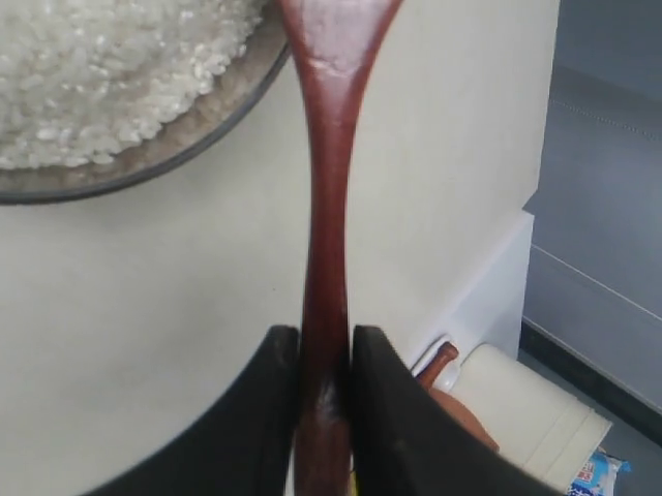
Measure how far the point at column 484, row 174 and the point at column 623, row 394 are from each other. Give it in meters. around 1.707 metres
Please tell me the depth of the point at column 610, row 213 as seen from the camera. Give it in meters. around 1.120 metres
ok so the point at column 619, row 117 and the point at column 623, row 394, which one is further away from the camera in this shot the point at column 623, row 394
